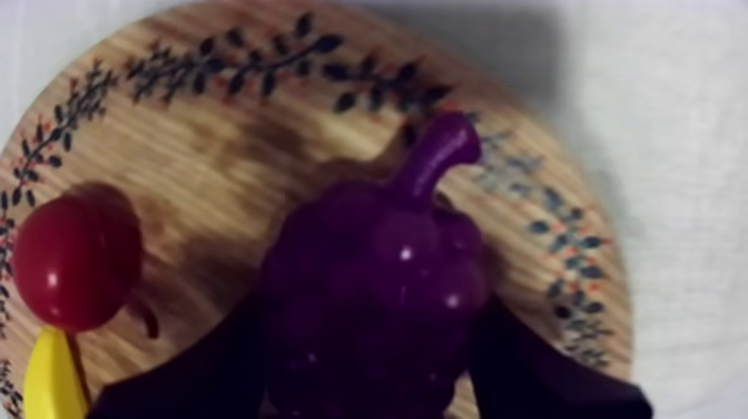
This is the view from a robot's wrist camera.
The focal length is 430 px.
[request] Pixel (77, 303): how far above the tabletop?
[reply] Its height is 3.9 cm.
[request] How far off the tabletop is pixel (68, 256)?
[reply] Its height is 3.9 cm.
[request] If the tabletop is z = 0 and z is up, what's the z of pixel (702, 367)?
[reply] Its height is 0.0 cm.
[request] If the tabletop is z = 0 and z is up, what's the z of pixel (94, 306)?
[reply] It's 3.3 cm up.
